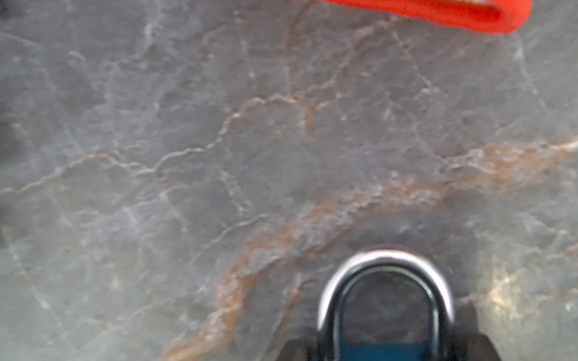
Work out how far pixel (494, 297) is from the camera's viewpoint. Give it in cm. -> 8.9 cm
Is the camera more than 20 cm away from pixel (159, 340)? True or false? -> false
Depth of pixel (373, 190) from the viewer, in cm? -> 8.9 cm
Estimate depth: pixel (272, 147). Give it in cm. -> 9.2 cm
